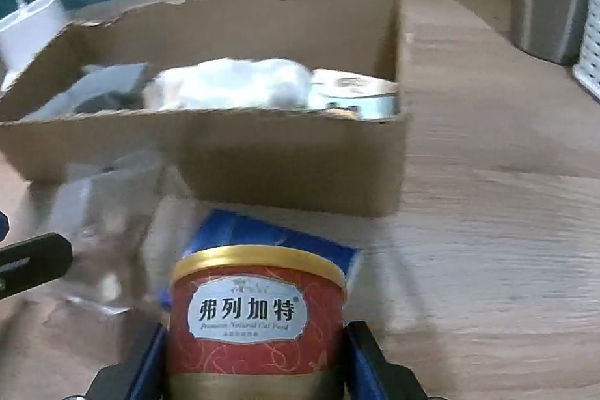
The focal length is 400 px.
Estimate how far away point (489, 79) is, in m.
0.24
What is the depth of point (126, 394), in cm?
7.9
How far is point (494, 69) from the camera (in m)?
0.24
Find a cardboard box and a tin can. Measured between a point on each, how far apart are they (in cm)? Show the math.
Cardboard box: pixel (279, 157), depth ≈ 17.2 cm
Tin can: pixel (254, 372), depth ≈ 9.0 cm
Gap in the image plane ≈ 6.5 cm
Depth gap = 17.2 − 9.0 = 8.2 cm
Straight-line distance = √(gap in the image plane² + depth gap²) = √(6.5² + 8.2²) = 10.5 cm
